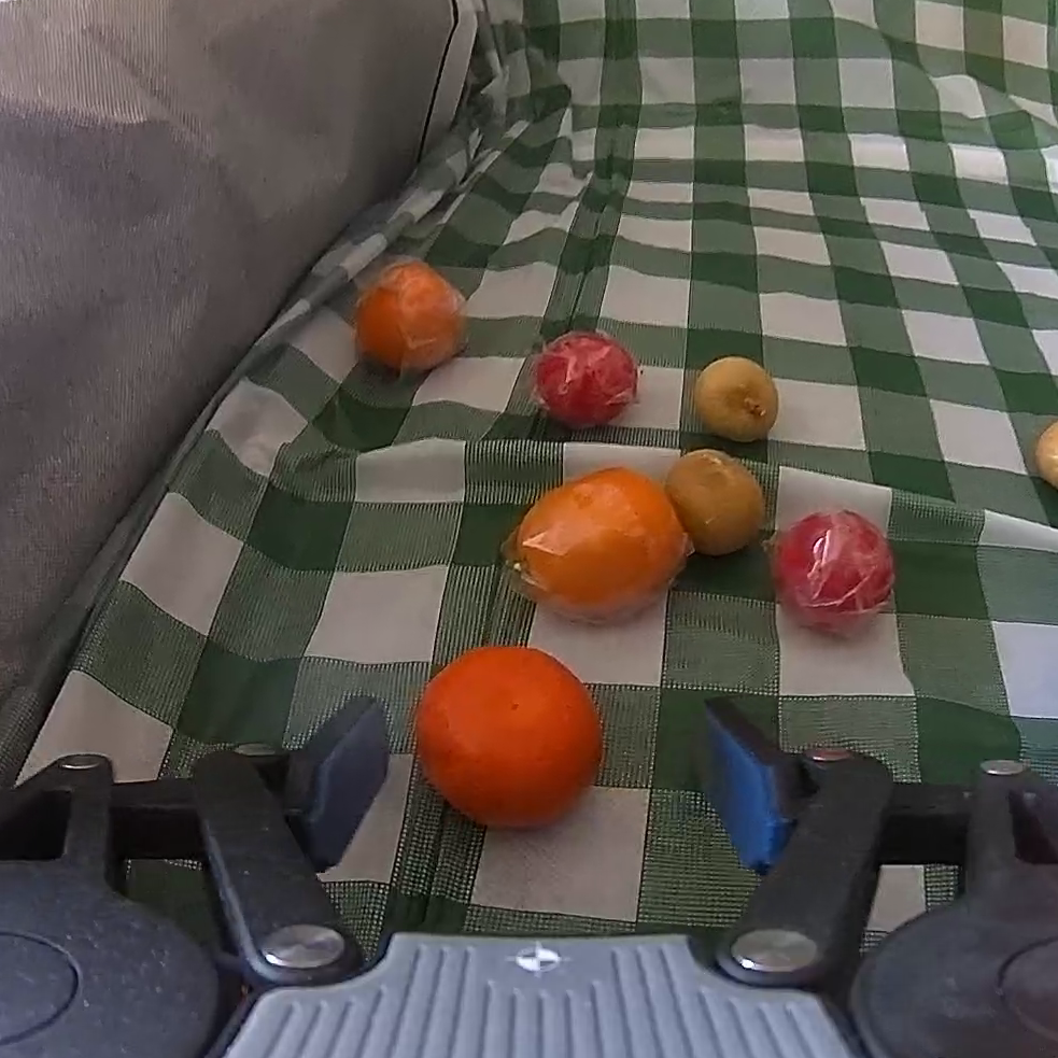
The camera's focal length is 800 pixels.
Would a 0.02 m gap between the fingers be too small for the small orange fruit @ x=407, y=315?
Yes
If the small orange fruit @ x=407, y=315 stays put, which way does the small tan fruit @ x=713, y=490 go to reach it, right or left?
Left
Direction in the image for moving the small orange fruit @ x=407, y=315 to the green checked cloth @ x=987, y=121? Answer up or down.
Up
